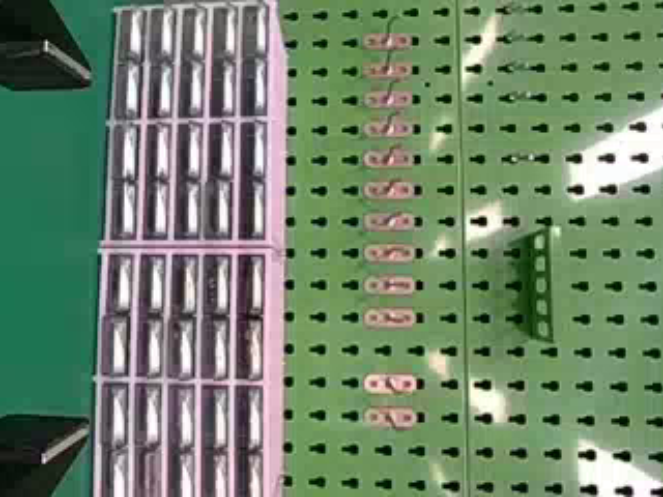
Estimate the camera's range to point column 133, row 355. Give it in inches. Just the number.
21.1
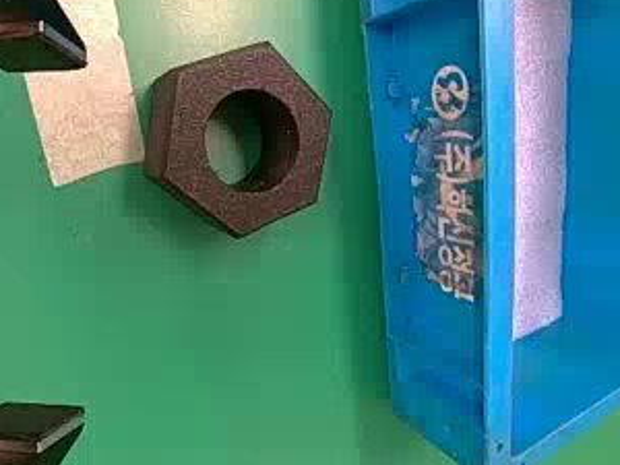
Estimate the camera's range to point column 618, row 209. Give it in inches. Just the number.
14.9
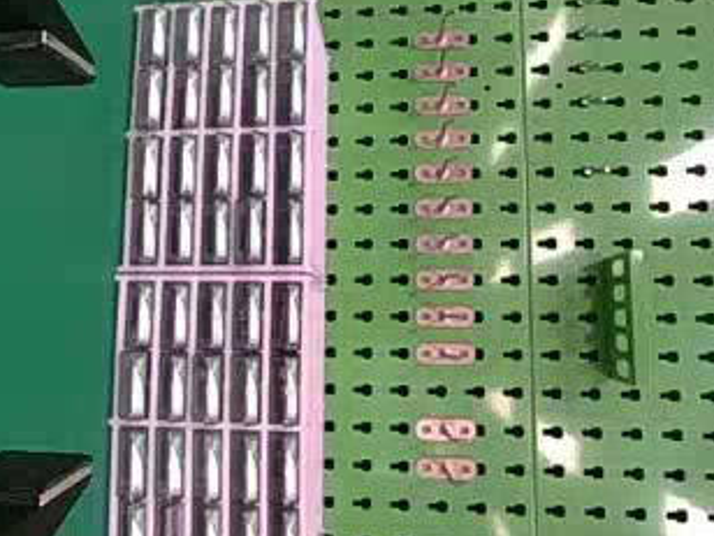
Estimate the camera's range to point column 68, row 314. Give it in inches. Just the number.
18.9
